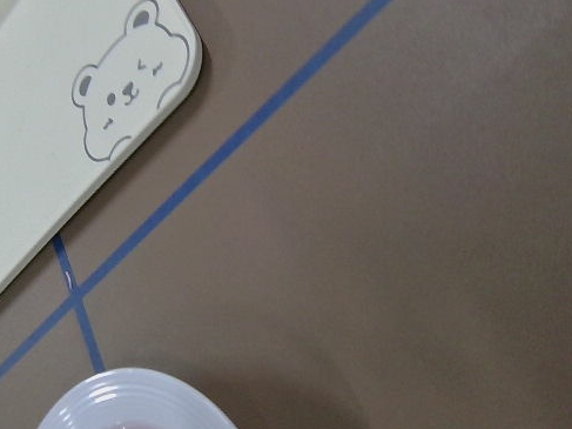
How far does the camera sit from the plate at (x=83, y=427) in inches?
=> ~12in
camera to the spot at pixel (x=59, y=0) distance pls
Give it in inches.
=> ~19in
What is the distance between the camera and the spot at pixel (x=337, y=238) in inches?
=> ~11in
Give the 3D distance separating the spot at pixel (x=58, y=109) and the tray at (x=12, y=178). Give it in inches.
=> ~3in
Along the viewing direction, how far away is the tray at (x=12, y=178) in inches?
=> ~18in
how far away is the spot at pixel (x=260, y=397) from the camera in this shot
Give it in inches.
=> ~11in
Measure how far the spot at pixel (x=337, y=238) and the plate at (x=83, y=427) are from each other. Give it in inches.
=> ~7in
